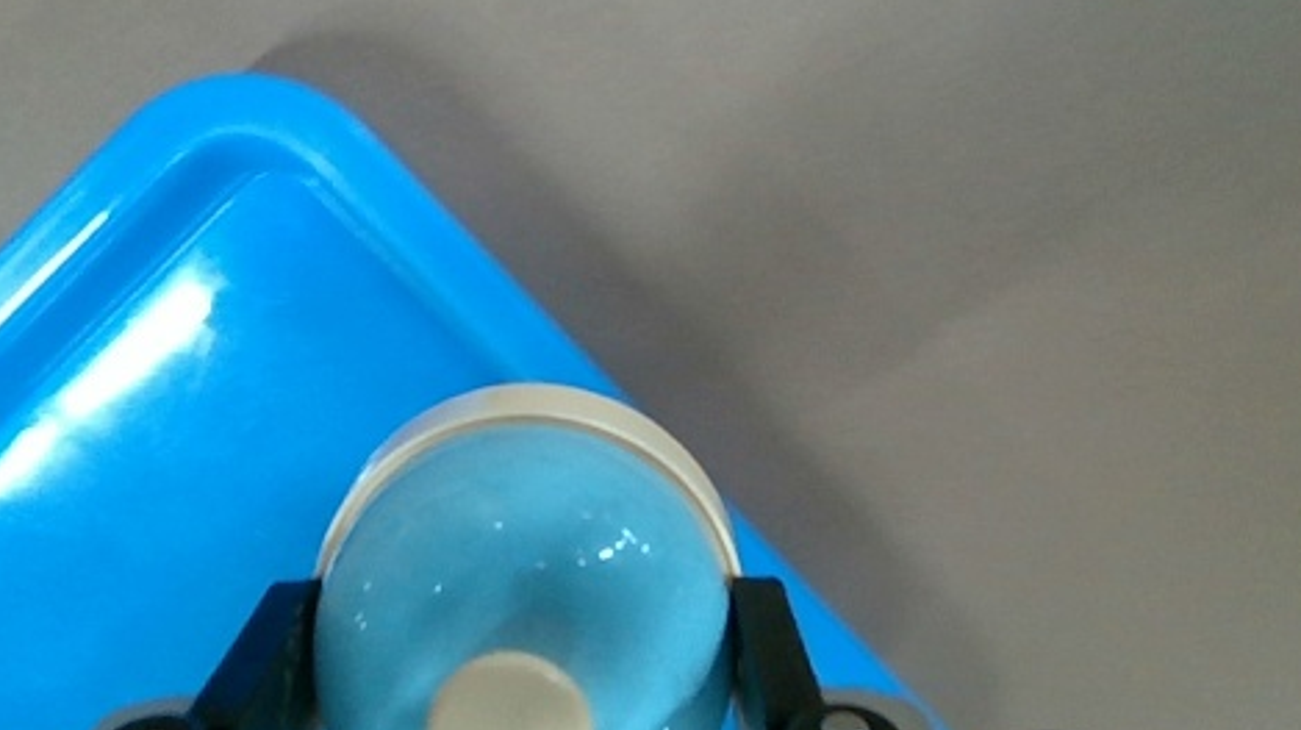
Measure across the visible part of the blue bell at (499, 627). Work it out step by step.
True size ≈ 5.2 cm
Edges: (318, 620), (725, 636)
Size in pixels = √((725 - 318)² + (636 - 620)²) = 407 px
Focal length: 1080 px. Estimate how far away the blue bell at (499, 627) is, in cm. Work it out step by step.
Distance from the camera = focal length × true size / size in pixels = 1080 × 5.2 / 407 = 13.8 cm
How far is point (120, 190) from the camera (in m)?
0.228
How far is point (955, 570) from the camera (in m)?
0.278
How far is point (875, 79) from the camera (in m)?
0.255
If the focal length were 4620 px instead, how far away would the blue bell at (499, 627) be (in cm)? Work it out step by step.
Distance from the camera = focal length × true size / size in pixels = 4620 × 5.2 / 407 = 59.0 cm
